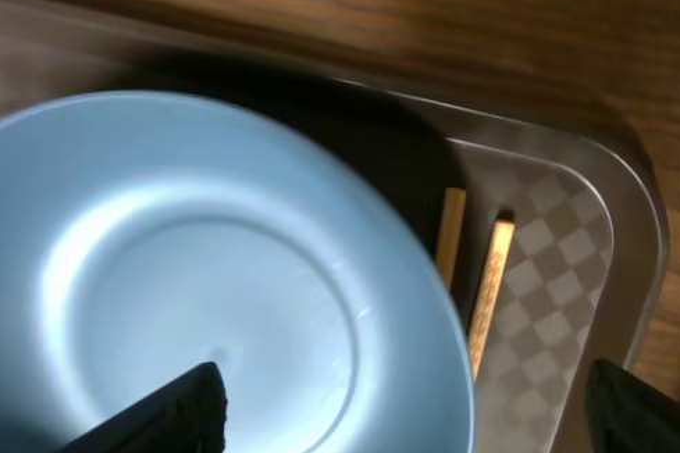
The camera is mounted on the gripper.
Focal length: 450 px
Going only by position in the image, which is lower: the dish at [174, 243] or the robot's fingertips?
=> the robot's fingertips
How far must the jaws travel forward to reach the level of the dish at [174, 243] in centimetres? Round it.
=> 9
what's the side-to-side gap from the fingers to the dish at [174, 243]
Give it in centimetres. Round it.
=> left 9
